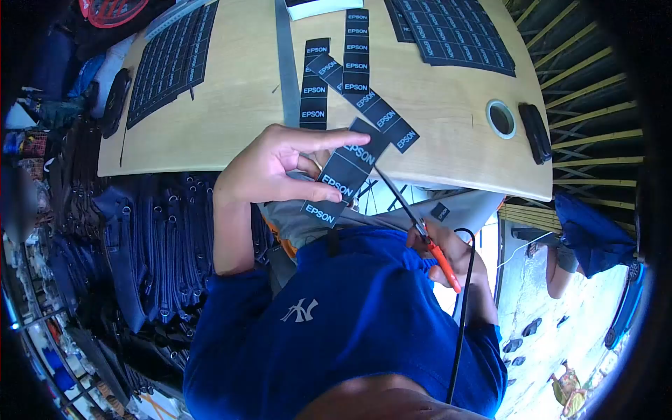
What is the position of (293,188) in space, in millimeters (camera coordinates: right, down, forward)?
(-28, -21, 197)

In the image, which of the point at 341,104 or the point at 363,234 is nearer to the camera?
the point at 341,104

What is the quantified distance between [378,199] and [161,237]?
88.6 cm

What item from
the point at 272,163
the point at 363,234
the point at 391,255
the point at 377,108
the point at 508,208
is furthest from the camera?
the point at 508,208

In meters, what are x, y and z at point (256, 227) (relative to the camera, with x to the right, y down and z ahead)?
(-0.285, 0.065, 0.887)

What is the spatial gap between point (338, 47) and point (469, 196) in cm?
48.4

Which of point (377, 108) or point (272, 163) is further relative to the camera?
point (377, 108)

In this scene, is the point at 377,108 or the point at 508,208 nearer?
the point at 377,108

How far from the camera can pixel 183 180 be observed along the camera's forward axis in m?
0.586

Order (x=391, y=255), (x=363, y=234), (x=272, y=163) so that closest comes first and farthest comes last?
1. (x=272, y=163)
2. (x=391, y=255)
3. (x=363, y=234)

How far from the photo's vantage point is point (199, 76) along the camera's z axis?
1.001 ft

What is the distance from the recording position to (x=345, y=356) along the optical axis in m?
0.164

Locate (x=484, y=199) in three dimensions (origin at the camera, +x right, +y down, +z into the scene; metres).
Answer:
(0.442, -0.036, 0.471)

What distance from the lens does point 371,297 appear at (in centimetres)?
26.1

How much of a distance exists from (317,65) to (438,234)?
297 mm

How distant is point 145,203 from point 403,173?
0.639m

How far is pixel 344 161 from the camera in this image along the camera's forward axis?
196 millimetres

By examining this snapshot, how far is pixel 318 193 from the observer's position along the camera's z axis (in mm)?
202

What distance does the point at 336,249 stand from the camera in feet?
1.573

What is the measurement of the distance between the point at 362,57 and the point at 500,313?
1600mm

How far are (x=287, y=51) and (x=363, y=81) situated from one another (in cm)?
13.9

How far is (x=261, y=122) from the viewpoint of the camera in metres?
0.295

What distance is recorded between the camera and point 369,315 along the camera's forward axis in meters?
0.222
